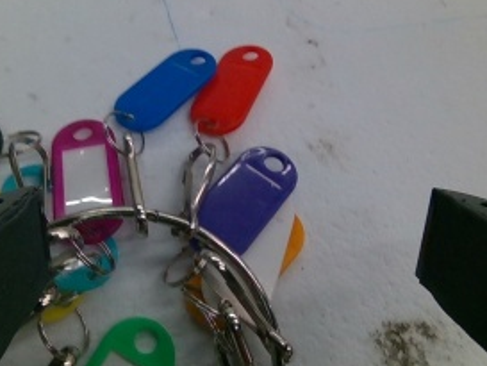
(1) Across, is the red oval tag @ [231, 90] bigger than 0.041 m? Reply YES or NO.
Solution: NO.
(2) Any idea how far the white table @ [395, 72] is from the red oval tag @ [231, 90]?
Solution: Approx. 0.080 m.
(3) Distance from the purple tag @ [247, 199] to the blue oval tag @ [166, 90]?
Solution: Approx. 0.053 m.
